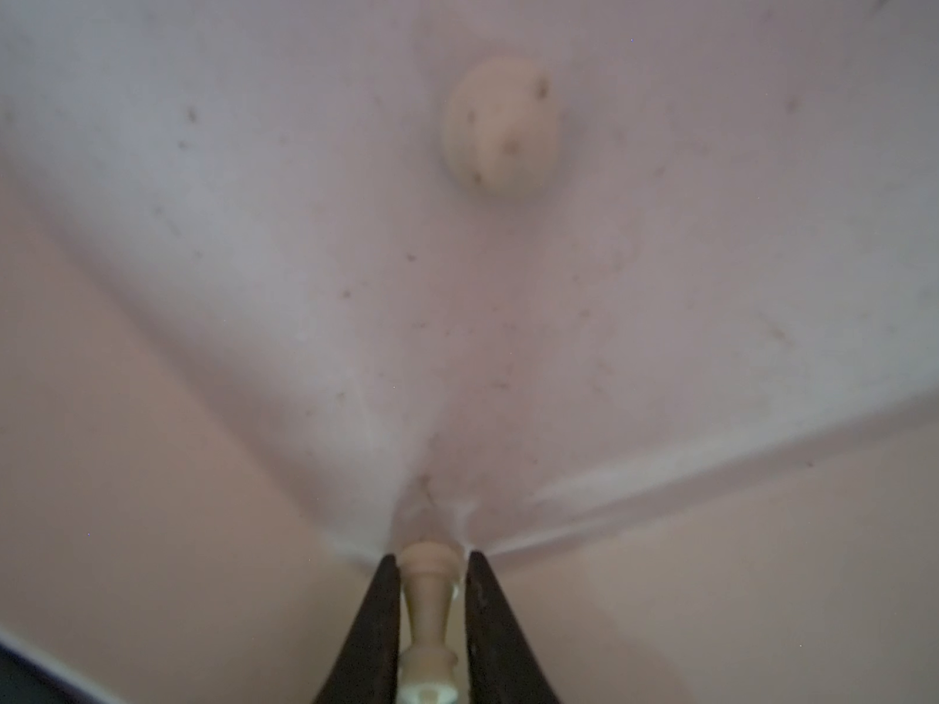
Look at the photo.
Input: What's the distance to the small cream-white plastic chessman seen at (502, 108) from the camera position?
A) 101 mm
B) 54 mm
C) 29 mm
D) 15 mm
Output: B
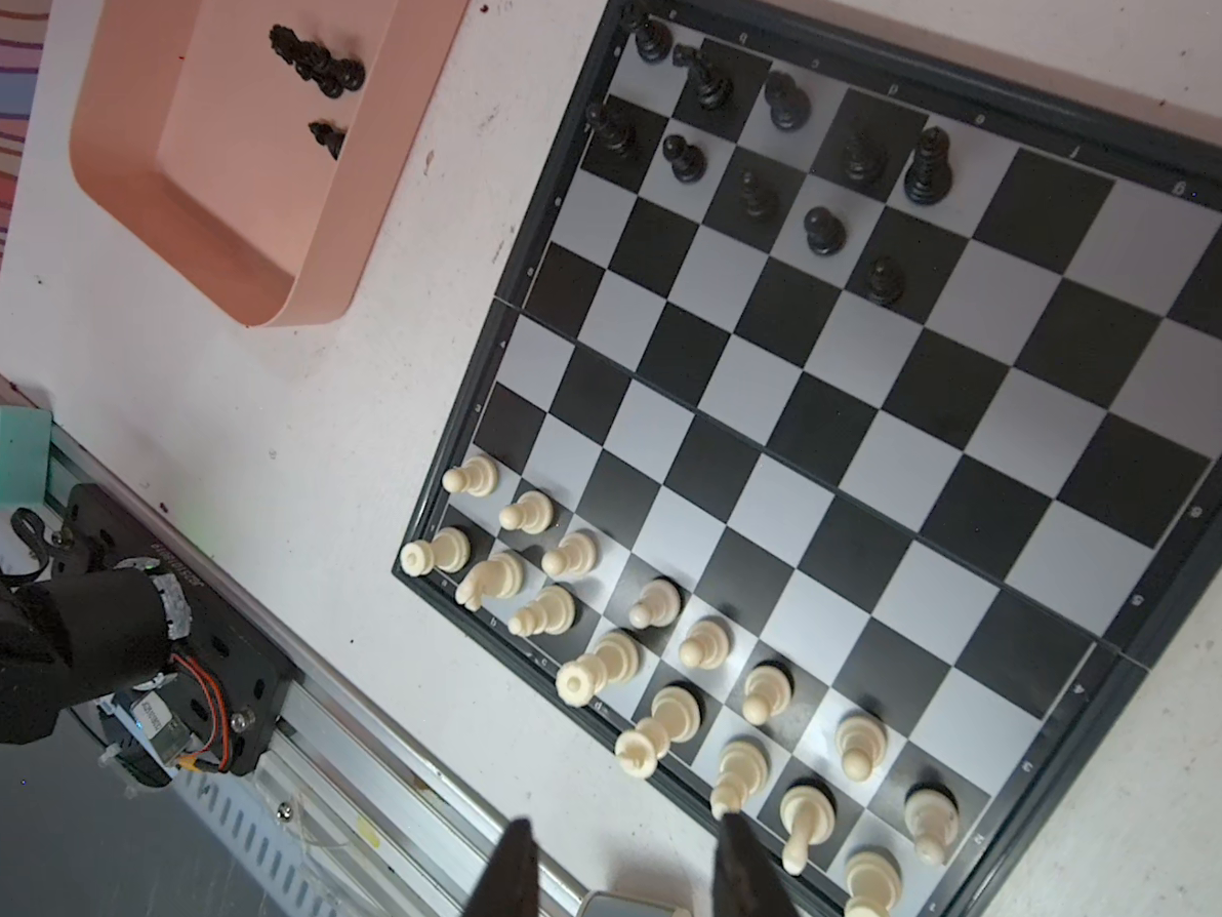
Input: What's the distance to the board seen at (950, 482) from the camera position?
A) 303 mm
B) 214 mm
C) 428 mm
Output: B
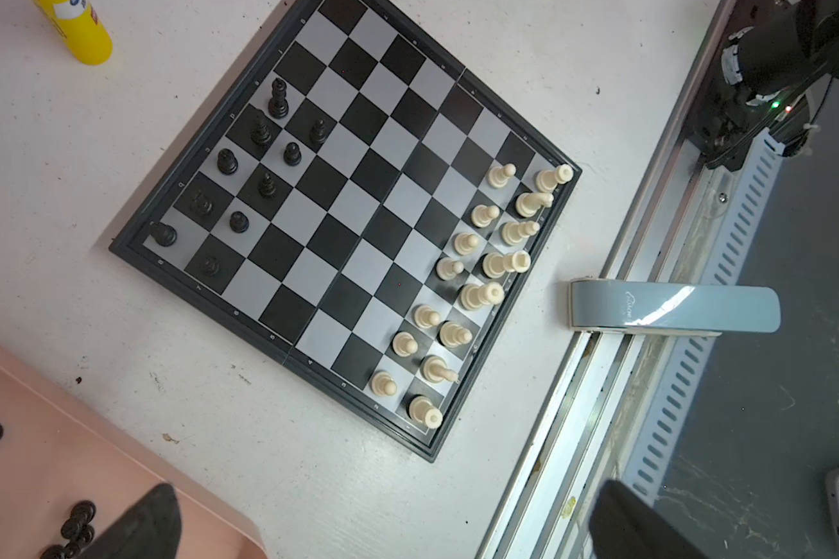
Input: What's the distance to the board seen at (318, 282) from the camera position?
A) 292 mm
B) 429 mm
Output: A
